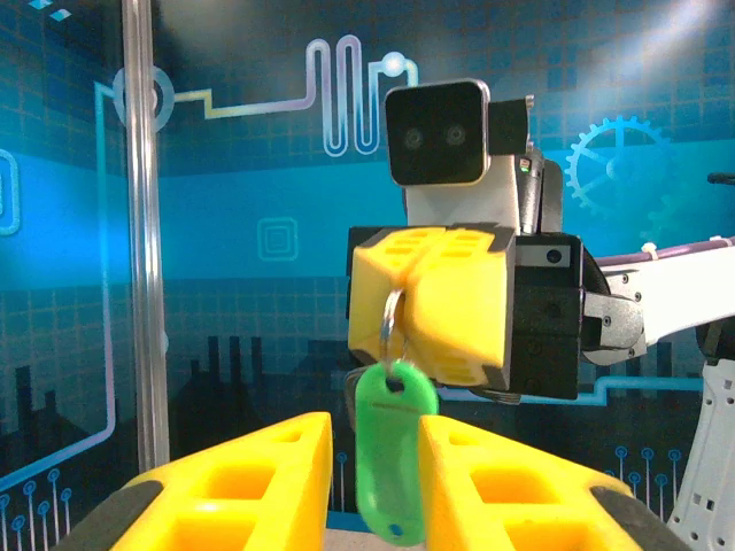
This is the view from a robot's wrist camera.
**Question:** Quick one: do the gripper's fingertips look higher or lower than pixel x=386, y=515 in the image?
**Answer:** Higher.

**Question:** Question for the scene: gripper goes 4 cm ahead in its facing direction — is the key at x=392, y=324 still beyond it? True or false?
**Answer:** False.

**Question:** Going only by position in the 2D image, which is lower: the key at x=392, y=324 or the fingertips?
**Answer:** The fingertips.

